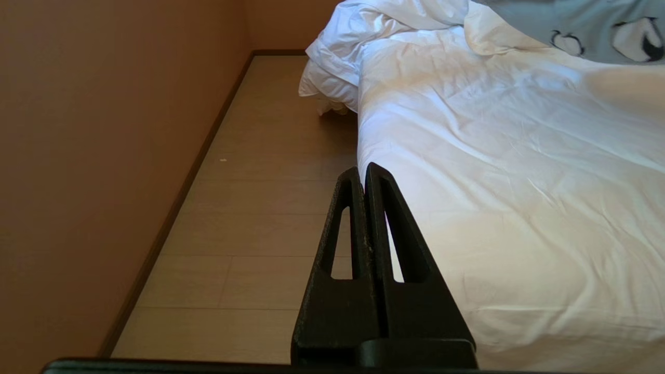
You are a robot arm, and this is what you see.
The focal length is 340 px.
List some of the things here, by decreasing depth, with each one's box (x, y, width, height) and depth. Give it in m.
- white duvet: [299, 0, 170, 112]; 1.252 m
- white bed: [308, 1, 357, 372]; 0.593 m

